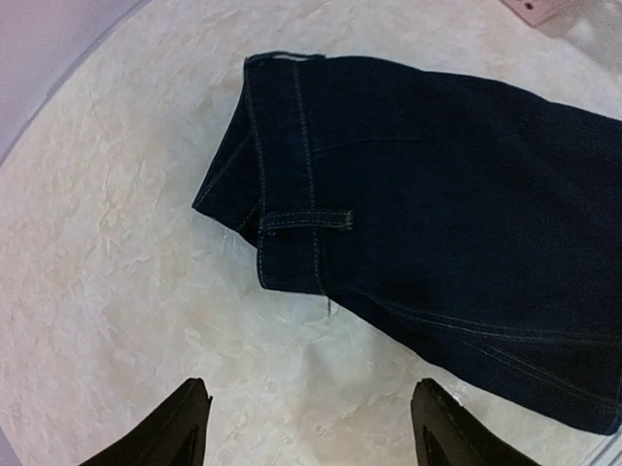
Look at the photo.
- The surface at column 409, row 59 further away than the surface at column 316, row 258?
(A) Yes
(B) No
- A
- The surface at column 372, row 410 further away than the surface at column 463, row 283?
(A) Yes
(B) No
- A
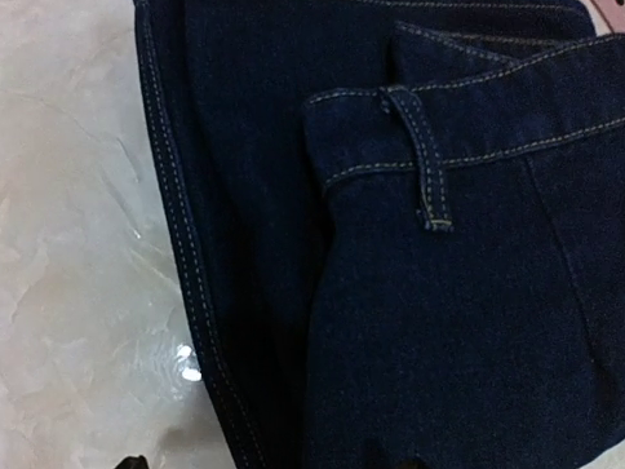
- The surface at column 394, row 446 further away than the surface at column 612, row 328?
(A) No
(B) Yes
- A
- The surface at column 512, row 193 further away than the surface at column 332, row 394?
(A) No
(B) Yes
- B
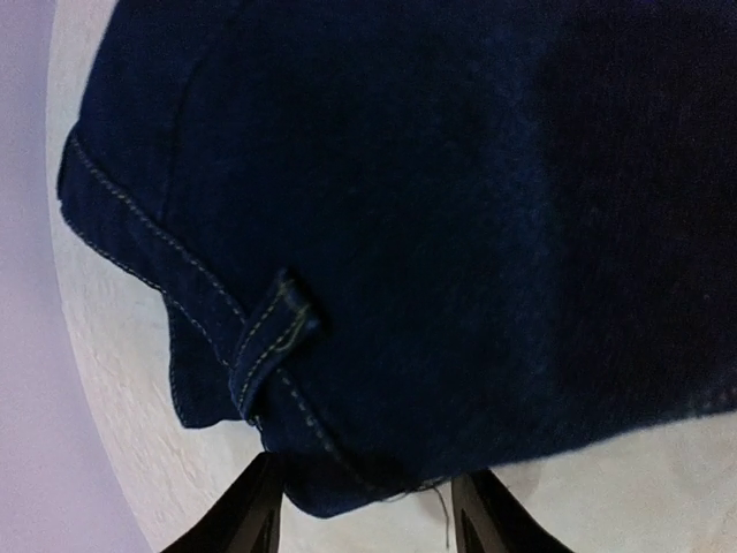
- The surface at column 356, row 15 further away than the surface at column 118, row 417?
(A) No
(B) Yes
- A
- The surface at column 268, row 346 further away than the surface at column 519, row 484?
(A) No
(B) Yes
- A
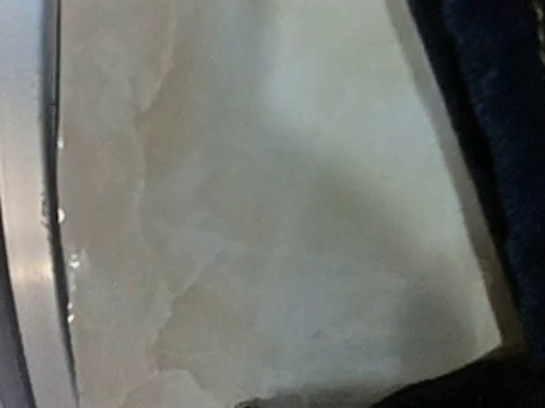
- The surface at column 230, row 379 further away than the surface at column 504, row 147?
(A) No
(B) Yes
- B
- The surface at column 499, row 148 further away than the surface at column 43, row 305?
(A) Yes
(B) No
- B
